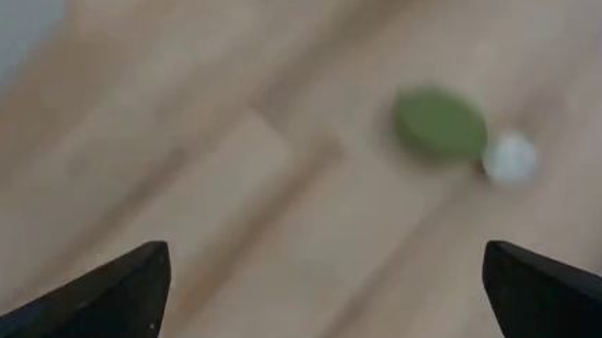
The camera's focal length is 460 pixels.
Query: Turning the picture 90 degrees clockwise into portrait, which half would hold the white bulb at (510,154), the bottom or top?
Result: bottom
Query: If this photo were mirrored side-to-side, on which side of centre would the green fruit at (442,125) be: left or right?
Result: left
